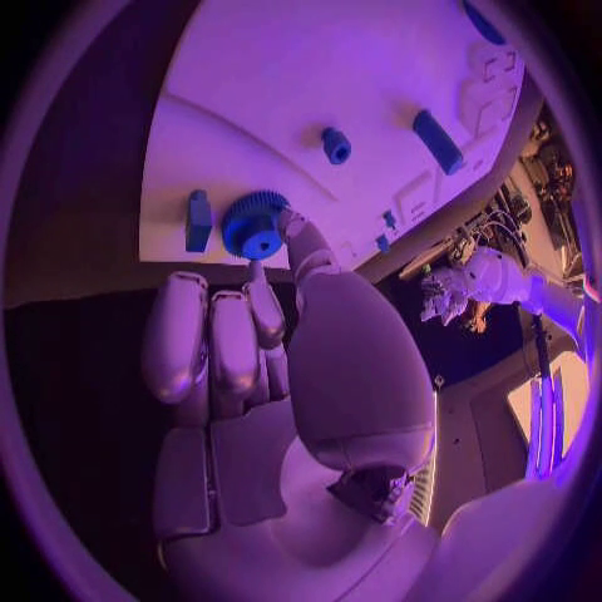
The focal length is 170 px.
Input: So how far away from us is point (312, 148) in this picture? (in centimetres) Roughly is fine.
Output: 8
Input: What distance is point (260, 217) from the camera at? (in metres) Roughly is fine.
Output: 0.11
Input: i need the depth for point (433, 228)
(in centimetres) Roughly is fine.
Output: 34
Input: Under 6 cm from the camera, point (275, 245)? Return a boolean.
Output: false
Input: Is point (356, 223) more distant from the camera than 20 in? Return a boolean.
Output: false
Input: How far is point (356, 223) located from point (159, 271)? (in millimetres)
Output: 223
